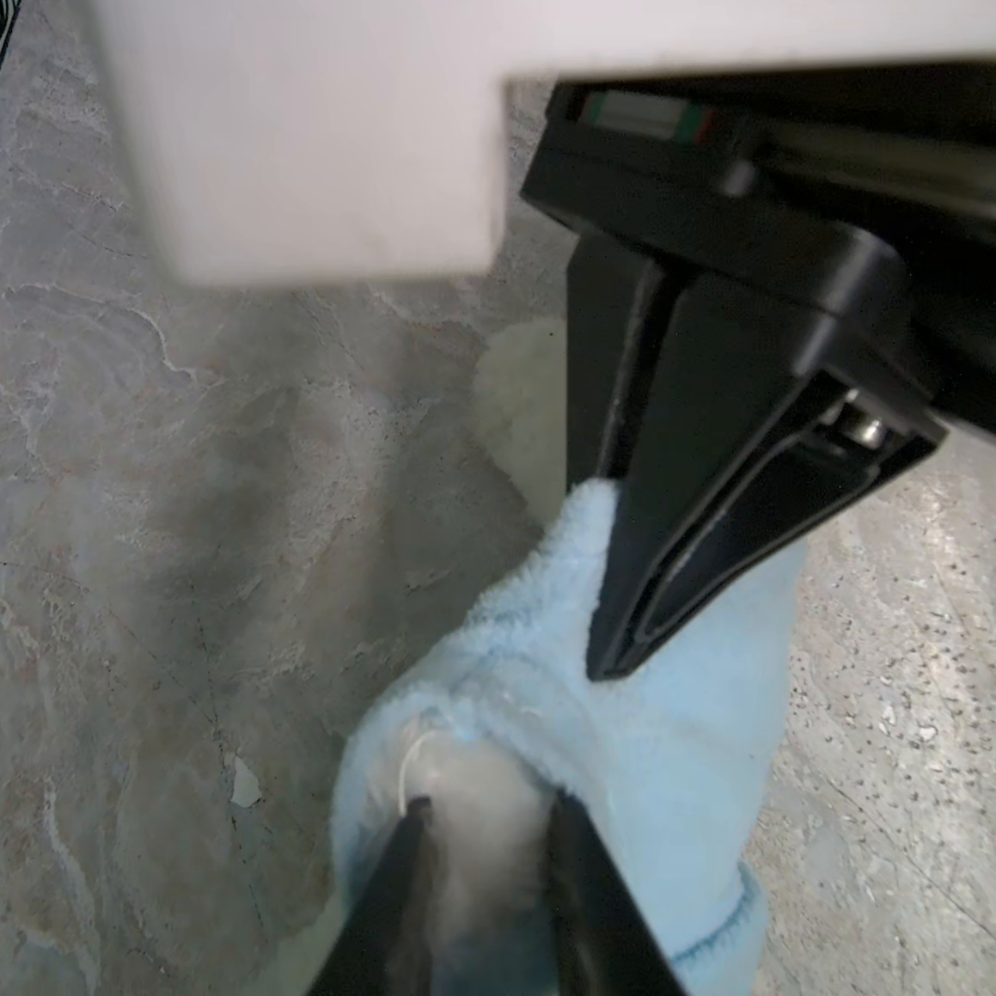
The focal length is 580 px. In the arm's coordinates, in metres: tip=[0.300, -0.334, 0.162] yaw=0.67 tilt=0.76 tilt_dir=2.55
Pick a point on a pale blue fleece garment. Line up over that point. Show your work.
Pale blue fleece garment: at (656, 743)
Going straight down, the gripper lands at: (487, 831)
Offset right in the image ≈ 0.027 m
Offset up in the image ≈ 0.009 m
Image right, in the arm's axes = (cos(yaw), sin(yaw)) = (cos(0.67), sin(0.67)) = (0.784, 0.621)
Image up, in the arm's axes = (-sin(yaw), cos(yaw)) = (-0.621, 0.784)
Move = offset right × image right + offset up × image up = 0.027 × (0.784, 0.621) + 0.009 × (-0.621, 0.784) = (0.016, 0.024) m
Goal = tip + move = (0.300, -0.334) + (0.016, 0.024) = (0.316, -0.310) m
Length of the move = √(0.016² + 0.024²) = 0.029 m
Lined up before moving (within 0.02 m)? 0.029 ≥ 0.02, so no
